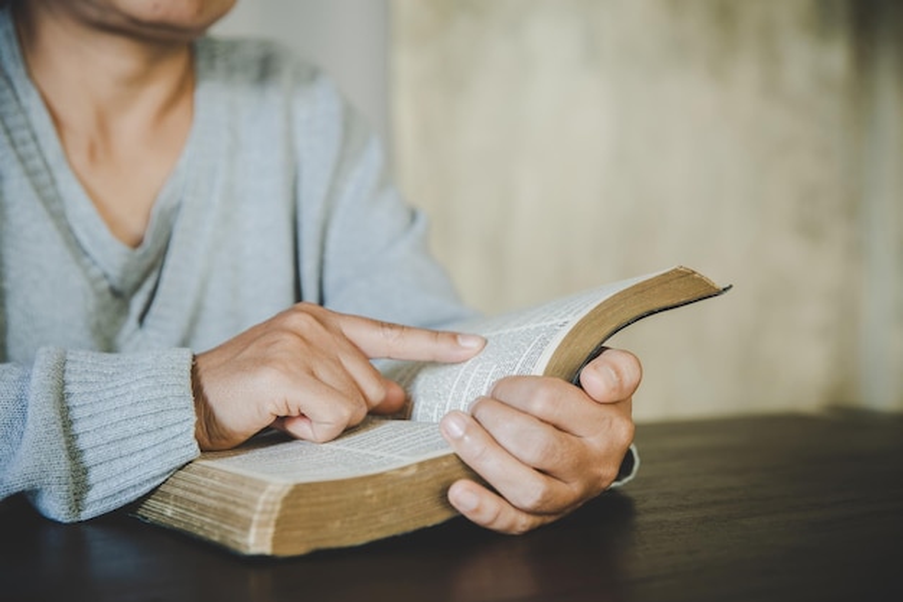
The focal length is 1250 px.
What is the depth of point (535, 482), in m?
0.561
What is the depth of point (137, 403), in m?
0.607
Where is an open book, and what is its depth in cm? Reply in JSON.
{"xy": [395, 449], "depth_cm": 56.8}
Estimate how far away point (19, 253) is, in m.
0.833
